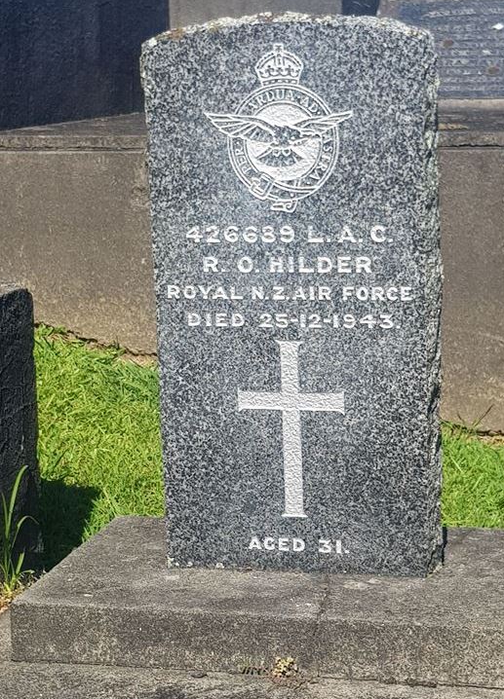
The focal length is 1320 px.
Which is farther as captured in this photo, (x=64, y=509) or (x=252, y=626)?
(x=64, y=509)

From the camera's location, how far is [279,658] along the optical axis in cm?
329

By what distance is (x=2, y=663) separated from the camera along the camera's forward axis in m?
3.45

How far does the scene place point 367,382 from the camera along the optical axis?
347cm

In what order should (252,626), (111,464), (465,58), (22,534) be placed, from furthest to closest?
(465,58) > (111,464) > (22,534) > (252,626)

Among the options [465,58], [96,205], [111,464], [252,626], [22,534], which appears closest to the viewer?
[252,626]

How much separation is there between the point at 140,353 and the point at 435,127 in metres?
3.11

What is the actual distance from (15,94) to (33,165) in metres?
0.74

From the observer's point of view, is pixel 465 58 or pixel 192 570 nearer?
pixel 192 570

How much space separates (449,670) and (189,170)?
4.70 feet

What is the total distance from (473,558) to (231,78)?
1.46 meters

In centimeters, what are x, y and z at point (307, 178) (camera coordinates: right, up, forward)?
(14, 44, 341)

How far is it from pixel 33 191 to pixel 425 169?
324 cm

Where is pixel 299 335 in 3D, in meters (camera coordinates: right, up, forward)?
(0.13, 0.04, 3.50)

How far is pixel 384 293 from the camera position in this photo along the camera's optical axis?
3.41 metres

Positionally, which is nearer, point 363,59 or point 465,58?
point 363,59

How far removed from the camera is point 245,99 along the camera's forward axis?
11.2 feet

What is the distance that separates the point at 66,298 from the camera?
628 cm

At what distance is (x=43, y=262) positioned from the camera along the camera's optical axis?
6.28m

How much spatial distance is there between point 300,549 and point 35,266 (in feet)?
10.1

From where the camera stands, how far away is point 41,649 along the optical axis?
11.2 feet

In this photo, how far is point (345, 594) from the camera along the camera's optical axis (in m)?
3.42

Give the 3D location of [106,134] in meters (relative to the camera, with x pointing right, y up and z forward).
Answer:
(-0.67, 0.99, 6.10)
